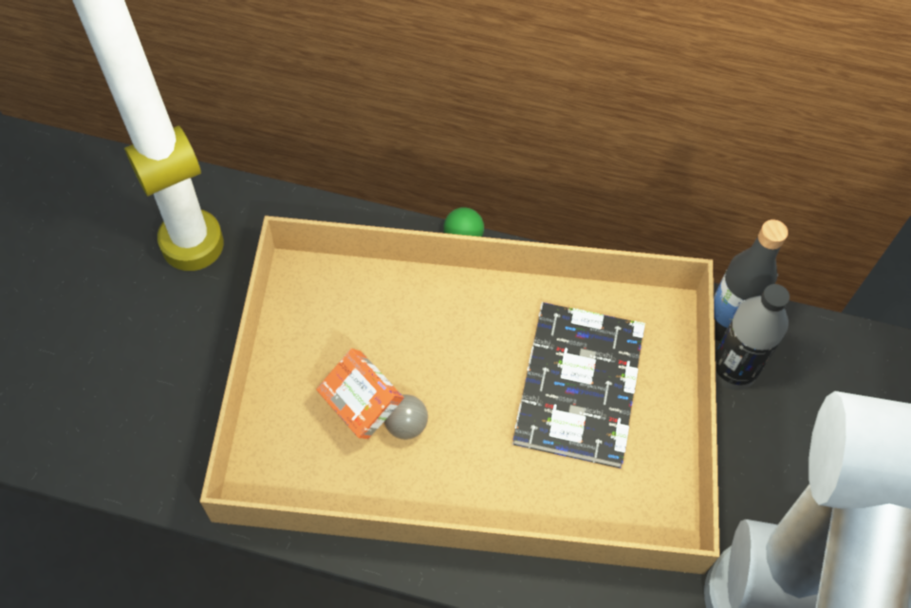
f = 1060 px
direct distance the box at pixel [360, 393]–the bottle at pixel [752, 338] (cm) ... 48
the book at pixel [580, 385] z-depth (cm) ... 137
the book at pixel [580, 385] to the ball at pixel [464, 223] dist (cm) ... 27
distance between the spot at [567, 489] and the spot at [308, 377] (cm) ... 36
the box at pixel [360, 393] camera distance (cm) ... 130
